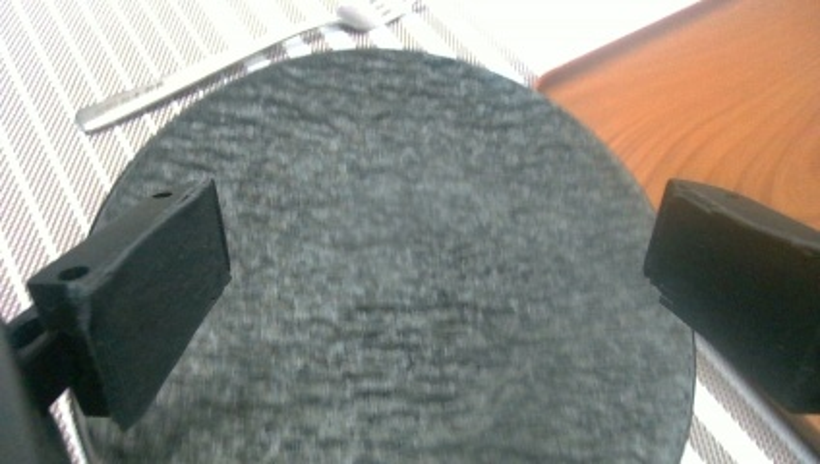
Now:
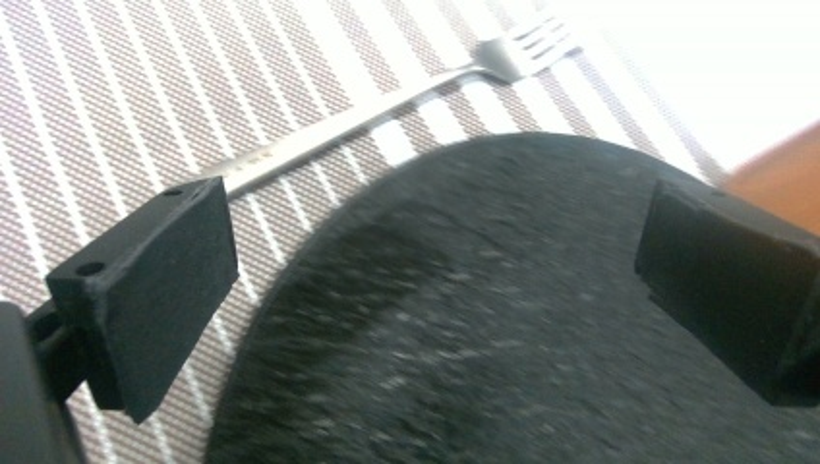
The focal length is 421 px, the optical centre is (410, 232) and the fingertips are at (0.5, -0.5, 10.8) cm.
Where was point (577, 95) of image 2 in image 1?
[420, 36]
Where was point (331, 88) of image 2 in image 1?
[211, 35]
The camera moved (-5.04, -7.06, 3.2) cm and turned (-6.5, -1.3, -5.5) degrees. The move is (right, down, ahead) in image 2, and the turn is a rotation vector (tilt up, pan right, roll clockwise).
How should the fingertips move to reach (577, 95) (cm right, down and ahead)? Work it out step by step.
In image 1: (420, 36)
Lens distortion: small
Without the rotation = (420, 36) rotated by (6.5, 1.3, 5.5) degrees = (453, -23)
Disparity in x = 453 − 577 = -124 px
Pixels from centre = 453 − 410 = 43 px
Depth = (focal length × move right − pixels from centre × move ahead) ÷ disparity = (421 × (-5.04) − 43 × 3.2) ÷ (-124) = (-2121.84 − 137.6) ÷ (-124) = -2259.44 ÷ (-124) = 18.2 cm
Right of the camera = (x − centre x) × depth ÷ focal length = (577 − 410) × 18.2 ÷ 421 = 7.2 cm
Down from the camera = (y − centre y) × depth ÷ focal length = (95 − 232) × 18.2 ÷ 421 = -5.9 cm
Offset = (right, down, depth) − fingertips = (7.2, -5.9, 18.2) − (0.5, -0.5, 10.8) = (6.7, -5.4, 7.4) cm
Would closing now pinch that exact spot? no
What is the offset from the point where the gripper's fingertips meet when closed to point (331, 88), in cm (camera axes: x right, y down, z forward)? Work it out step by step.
In image 1: (211, 35)
Lens distortion: small
Without the rotation = (211, 35) rotated by (6.5, 1.3, 5.5) degrees = (233, -44)
Disparity in y = -44 − 88 = -132 px
Pixels from centre = -44 − 232 = -276 px
Depth = (focal length × move down − pixels from centre × move ahead) ÷ disparity = (421 × (-7.06) − (-276) × 3.2) ÷ (-132) = (-2972.26 − (-883.2)) ÷ (-132) = -2089.06 ÷ (-132) = 15.8 cm
Right of the camera = (x − centre x) × depth ÷ focal length = (331 − 410) × 15.8 ÷ 421 = -3.0 cm
Down from the camera = (y − centre y) × depth ÷ focal length = (88 − 232) × 15.8 ÷ 421 = -5.4 cm
Offset = (right, down, depth) − fingertips = (-3.0, -5.4, 15.8) − (0.5, -0.5, 10.8) = (-3.5, -4.9, 5.0) cm
Would closing now pinch that exact spot? no
